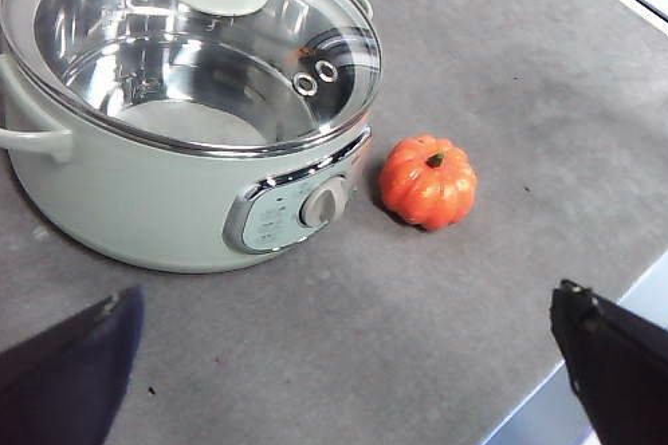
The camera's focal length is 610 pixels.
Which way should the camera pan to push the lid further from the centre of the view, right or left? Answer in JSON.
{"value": "right"}

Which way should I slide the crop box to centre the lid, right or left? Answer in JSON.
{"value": "left"}

